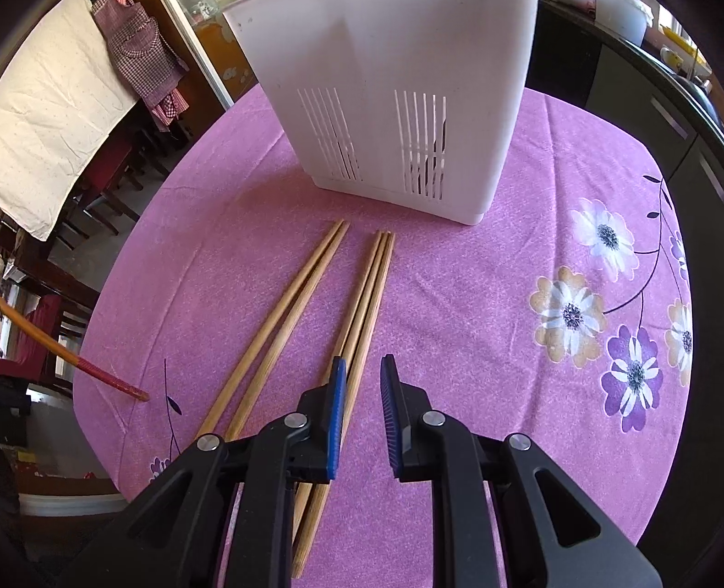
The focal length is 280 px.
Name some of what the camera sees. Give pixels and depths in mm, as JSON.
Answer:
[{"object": "pink floral tablecloth", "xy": [521, 280], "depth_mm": 157}]

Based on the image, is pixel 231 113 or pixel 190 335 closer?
pixel 190 335

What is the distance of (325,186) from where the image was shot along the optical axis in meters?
0.20

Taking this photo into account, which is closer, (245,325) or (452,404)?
(452,404)

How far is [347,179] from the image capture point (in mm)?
182

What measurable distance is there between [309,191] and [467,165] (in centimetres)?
13.0

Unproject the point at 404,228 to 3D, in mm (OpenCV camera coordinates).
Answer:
(29, -44, 185)

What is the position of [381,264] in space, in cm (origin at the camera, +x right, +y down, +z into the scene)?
(1.2, -1.8, 17.4)

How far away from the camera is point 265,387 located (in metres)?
0.16

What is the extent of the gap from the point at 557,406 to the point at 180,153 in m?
2.39

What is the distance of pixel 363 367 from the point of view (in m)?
0.15

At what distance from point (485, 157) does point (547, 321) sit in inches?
4.04

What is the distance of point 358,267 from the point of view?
7.08 inches

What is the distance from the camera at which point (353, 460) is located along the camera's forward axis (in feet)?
0.45

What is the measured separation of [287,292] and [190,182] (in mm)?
210

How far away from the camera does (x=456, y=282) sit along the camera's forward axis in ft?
0.54

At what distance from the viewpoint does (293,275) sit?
18.6 centimetres
